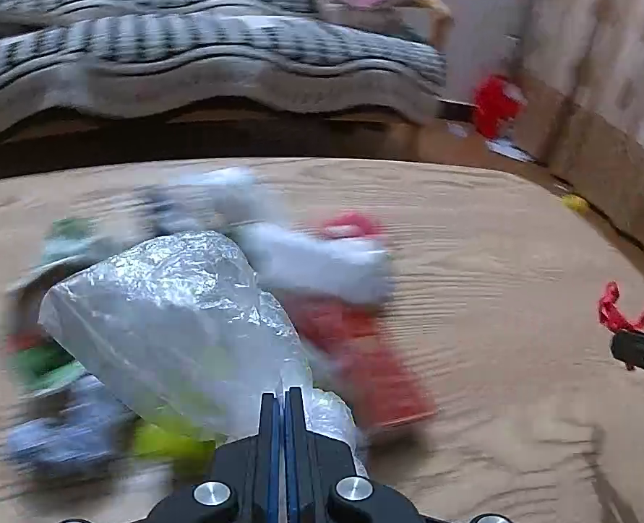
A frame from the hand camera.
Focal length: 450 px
- estimated 3D distance, the surface at (195, 74) to the surface at (457, 48): 1.654 meters
- nearest pick (the ribbon seen at (614, 313), the surface at (418, 251)): the ribbon seen at (614, 313)
- the surface at (457, 48) depth from viewpoint: 2.042 meters
- camera depth of the surface at (604, 224): 1.770 meters
- nearest to cam (the surface at (283, 381)|the surface at (449, 412)): the surface at (283, 381)
- camera depth of the surface at (195, 74): 0.902 meters
